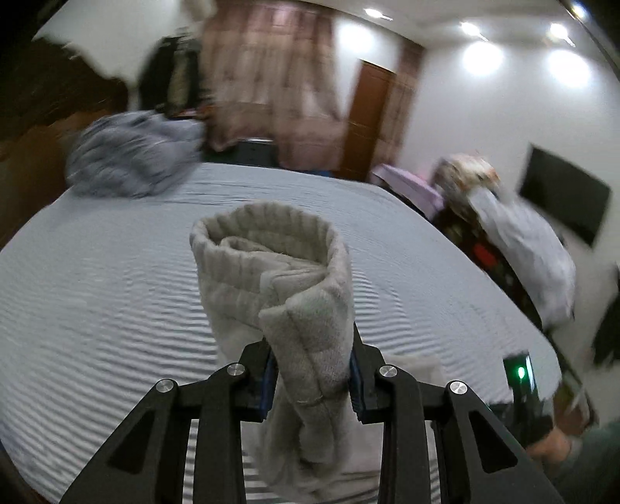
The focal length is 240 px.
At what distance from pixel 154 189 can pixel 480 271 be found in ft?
4.278

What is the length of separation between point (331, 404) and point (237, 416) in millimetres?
43

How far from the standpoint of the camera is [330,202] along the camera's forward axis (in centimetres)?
99.1

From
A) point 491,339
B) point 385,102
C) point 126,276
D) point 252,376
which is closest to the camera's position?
point 252,376

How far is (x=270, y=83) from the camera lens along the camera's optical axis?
8.024 feet

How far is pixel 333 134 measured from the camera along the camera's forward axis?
3.058 meters

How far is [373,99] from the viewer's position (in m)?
2.817

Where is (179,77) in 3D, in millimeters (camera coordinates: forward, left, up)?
(1345, 1134, 1588)

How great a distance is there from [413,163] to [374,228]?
266.6 cm

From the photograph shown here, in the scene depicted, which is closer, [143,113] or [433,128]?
[143,113]

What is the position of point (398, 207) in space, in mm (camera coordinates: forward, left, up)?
(1250, -490, 300)

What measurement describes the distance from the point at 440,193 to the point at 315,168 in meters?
1.902

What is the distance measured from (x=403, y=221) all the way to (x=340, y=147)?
263.1 centimetres

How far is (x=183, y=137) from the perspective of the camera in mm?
896

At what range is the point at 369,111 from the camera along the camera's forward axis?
115.37 inches

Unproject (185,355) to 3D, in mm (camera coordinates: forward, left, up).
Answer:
(276, 172, -129)

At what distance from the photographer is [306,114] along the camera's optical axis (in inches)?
110.60

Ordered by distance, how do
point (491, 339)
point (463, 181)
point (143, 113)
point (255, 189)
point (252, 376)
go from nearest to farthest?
point (252, 376) → point (491, 339) → point (143, 113) → point (255, 189) → point (463, 181)

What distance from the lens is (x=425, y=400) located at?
0.062 m

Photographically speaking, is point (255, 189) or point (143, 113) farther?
point (255, 189)

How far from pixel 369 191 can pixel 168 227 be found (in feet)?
3.846

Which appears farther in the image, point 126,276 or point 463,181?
point 463,181

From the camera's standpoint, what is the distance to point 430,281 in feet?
2.016
